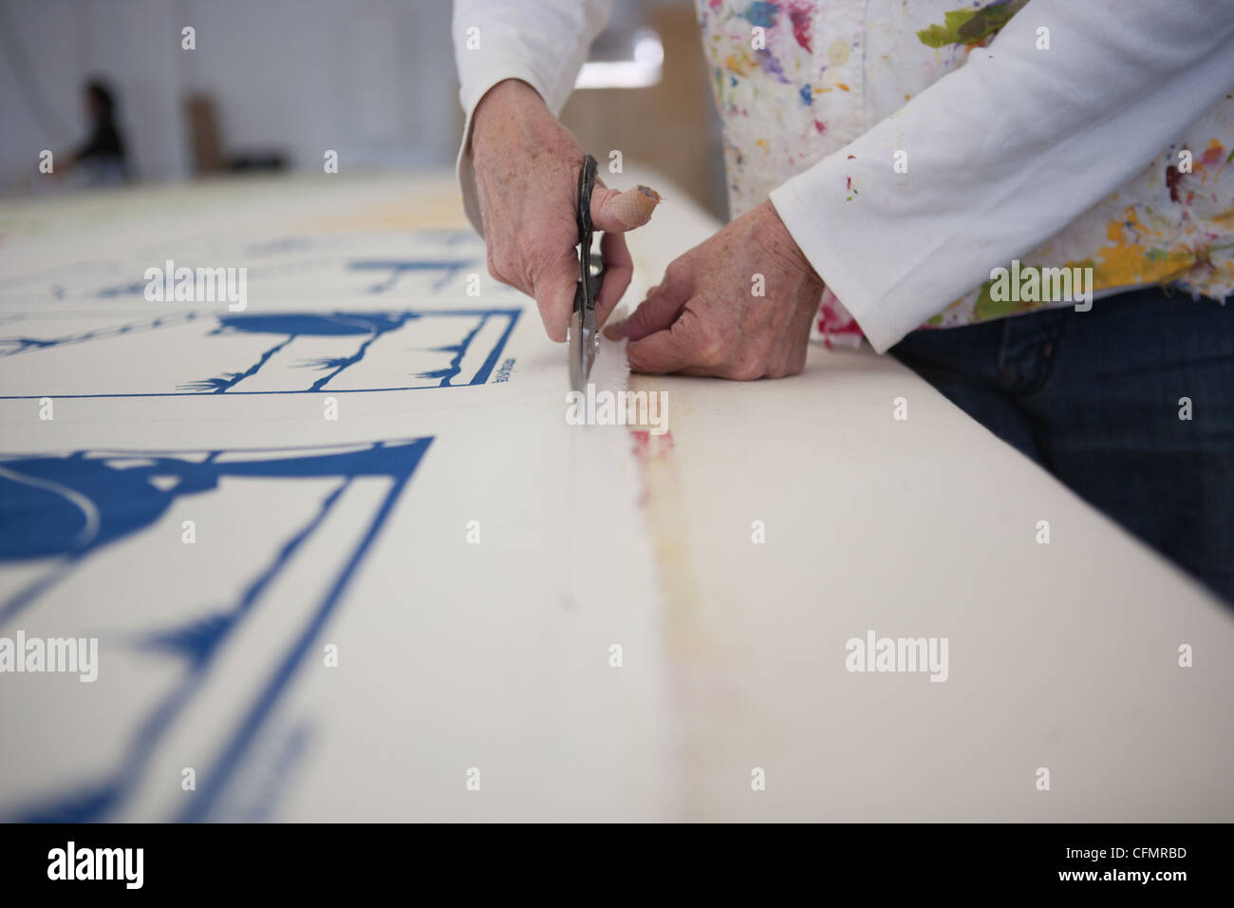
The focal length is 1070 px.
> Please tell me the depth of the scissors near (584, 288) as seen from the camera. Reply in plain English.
Relative to the camera, the scissors near (584, 288) sits at a depth of 69.8 cm.
